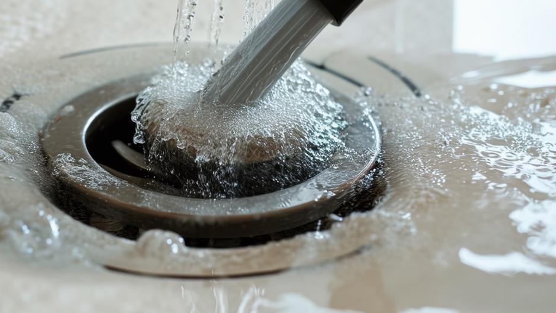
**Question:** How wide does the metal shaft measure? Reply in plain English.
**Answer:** Best guess: 0.7 in.

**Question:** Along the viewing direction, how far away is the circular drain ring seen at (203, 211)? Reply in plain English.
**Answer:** About 14.5 in from the camera.

